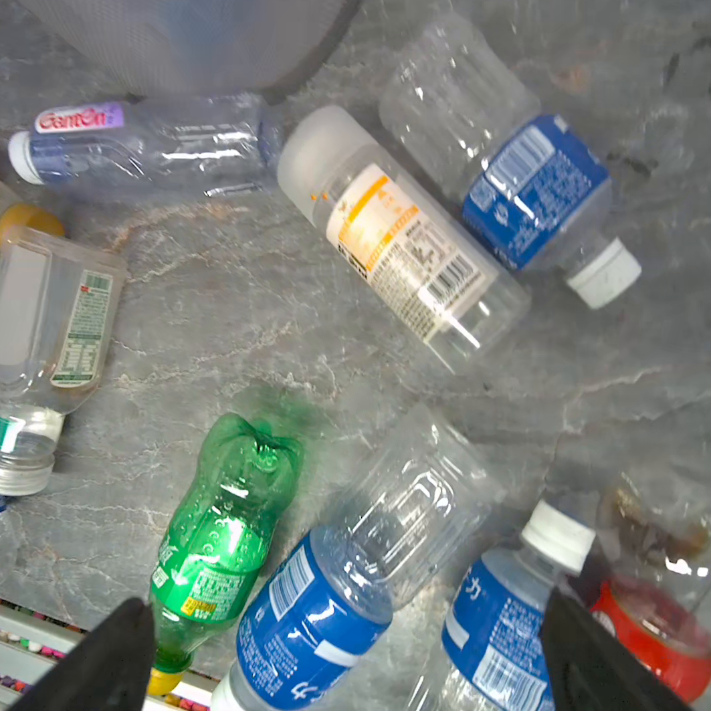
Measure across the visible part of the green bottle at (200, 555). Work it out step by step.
True size ≈ 5.6 cm
Opposite edges: (163, 540), (255, 578)
Size in pixels = √((255 - 163)² + (578 - 540)²) = 100 px
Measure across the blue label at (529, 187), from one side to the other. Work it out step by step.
True size ≈ 4.5 cm
Opposite edges: (496, 156), (566, 222)
Size in pixels = √((566 - 496)² + (222 - 156)²) = 96 px
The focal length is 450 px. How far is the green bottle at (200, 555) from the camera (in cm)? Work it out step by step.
Depth = focal length × true size / size in pixels = 450 × 5.6 / 100 = 25.2 cm
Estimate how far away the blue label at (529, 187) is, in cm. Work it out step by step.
Depth = focal length × true size / size in pixels = 450 × 4.5 / 96 = 21.1 cm
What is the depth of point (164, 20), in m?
0.227
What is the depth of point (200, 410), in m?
0.316
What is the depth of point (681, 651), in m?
0.209
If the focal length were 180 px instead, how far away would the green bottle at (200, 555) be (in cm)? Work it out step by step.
Depth = focal length × true size / size in pixels = 180 × 5.6 / 100 = 10.1 cm
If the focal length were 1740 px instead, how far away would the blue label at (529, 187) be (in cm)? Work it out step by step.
Depth = focal length × true size / size in pixels = 1740 × 4.5 / 96 = 81.6 cm
